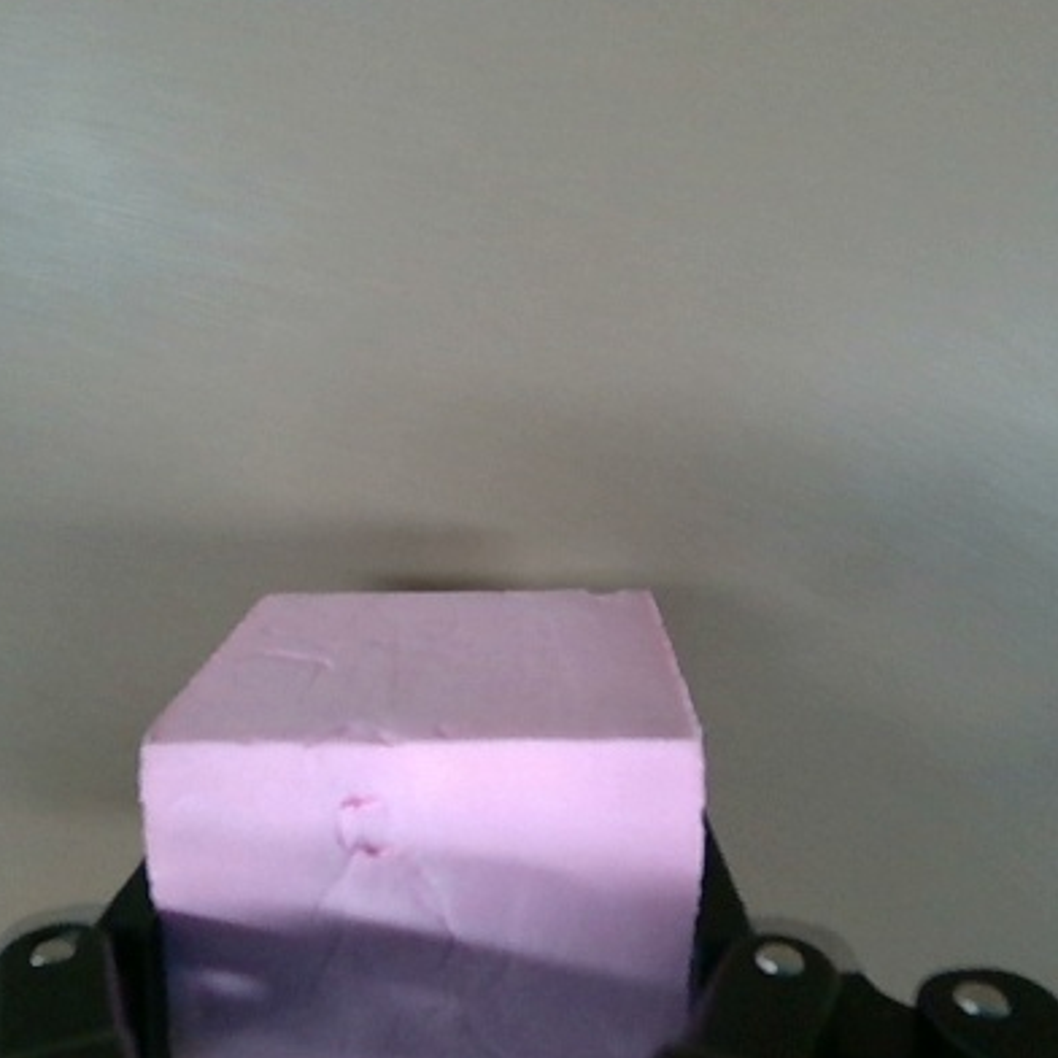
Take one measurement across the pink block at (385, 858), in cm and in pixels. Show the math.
Physical size ≈ 6.3 cm
Endpoints: (149, 858), (700, 858)
Size in the image = 700 - 149 = 551 px
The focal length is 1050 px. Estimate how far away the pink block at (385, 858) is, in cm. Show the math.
Distance from the camera = focal length · physical size / size in the image = 1050 · 6.3 / 551 = 12.0 cm
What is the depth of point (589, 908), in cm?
11.9
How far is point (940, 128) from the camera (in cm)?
20.5
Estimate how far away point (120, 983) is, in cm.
11.5
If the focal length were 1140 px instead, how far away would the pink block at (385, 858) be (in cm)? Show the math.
Distance from the camera = focal length · physical size / size in the image = 1140 · 6.3 / 551 = 13.0 cm
